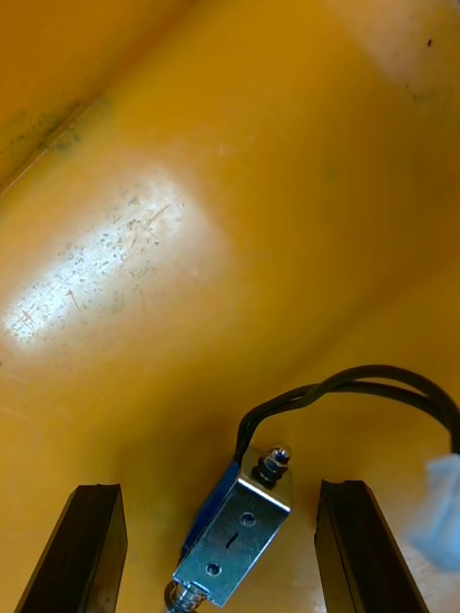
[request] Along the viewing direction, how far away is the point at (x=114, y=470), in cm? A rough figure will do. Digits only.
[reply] 11
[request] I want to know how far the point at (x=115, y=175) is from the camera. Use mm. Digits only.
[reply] 94
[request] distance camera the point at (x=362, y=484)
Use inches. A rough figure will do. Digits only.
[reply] 4
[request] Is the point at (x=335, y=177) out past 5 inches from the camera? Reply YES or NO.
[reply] NO
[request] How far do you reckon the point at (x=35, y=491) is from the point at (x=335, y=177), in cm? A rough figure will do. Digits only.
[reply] 11
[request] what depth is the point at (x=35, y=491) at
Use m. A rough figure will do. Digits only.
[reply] 0.11
